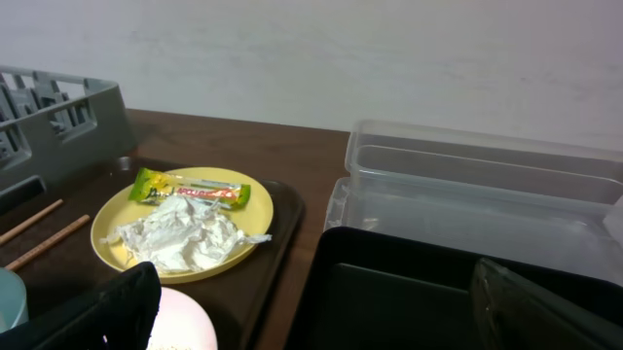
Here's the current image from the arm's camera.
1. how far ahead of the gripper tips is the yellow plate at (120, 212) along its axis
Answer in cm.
22.8 cm
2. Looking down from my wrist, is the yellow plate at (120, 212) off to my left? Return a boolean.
True
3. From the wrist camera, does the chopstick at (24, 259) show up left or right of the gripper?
Left
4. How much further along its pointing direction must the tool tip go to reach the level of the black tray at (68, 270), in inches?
6.1 in
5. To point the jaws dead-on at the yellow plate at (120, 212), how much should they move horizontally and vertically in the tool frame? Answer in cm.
21.2 cm left, then 11.4 cm down
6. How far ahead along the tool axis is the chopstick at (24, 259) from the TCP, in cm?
16.2 cm
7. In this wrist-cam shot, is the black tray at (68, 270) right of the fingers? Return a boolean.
False
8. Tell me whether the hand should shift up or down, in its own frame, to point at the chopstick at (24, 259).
Down
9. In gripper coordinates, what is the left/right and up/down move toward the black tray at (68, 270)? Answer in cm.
22.6 cm left, then 13.3 cm down
